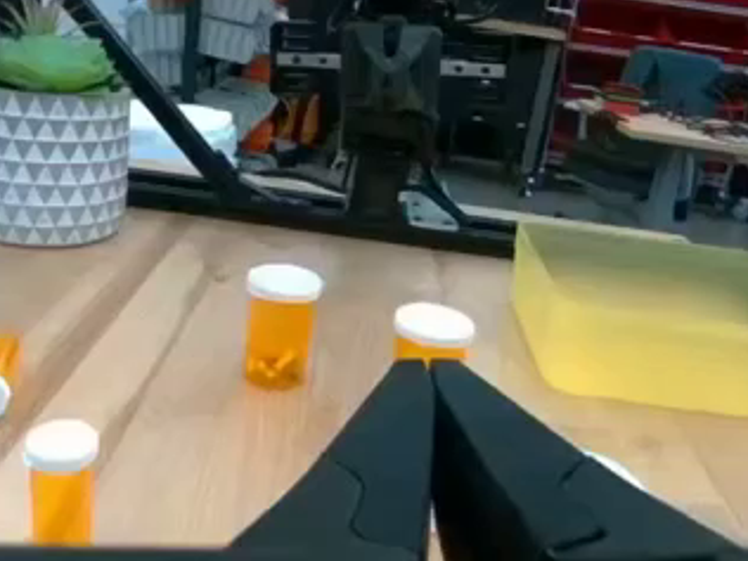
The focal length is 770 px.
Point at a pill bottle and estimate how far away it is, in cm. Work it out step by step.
Location: (285, 287)
Endpoints: (281, 387), (285, 266)
Span in the image = √((285 − 281)² + (387 − 266)²) = 121 px
Real span ≈ 7.3 cm
Distance = focal length × real span / span in the image = 770 × 7.3 / 121 = 46.5 cm
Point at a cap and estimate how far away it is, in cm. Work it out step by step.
Location: (431, 325)
Endpoints: (396, 325), (474, 325)
Span in the image = 474 − 396 = 78 px
Real span ≈ 4.5 cm
Distance = focal length × real span / span in the image = 770 × 4.5 / 78 = 44.4 cm
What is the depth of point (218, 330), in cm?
53.3
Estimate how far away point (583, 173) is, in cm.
340.2
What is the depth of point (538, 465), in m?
0.072
